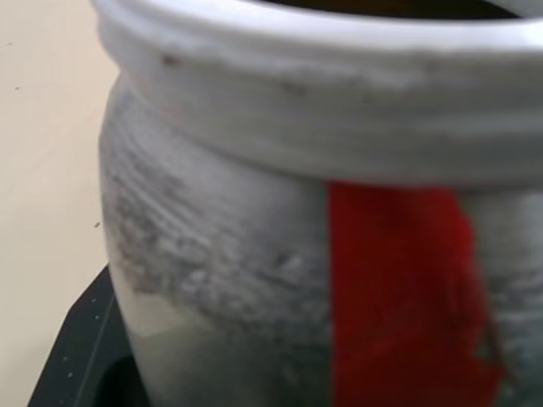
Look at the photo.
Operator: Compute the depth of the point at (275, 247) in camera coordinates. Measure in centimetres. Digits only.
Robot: 5
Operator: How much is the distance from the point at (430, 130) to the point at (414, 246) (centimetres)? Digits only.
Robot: 1
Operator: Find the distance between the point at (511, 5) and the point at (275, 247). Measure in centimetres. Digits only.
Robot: 4
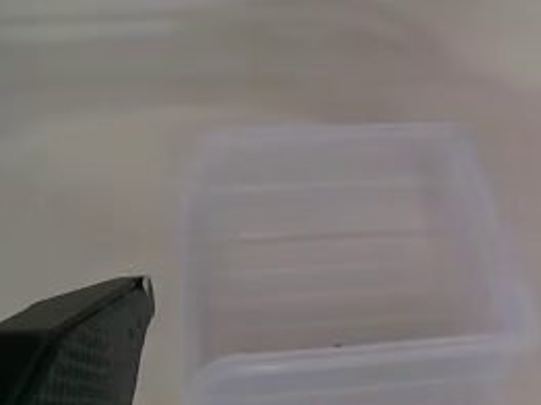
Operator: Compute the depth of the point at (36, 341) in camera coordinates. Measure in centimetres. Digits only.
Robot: 8
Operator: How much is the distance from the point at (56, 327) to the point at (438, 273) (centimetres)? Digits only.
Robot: 23
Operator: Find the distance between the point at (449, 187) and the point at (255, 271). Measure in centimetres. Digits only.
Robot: 9
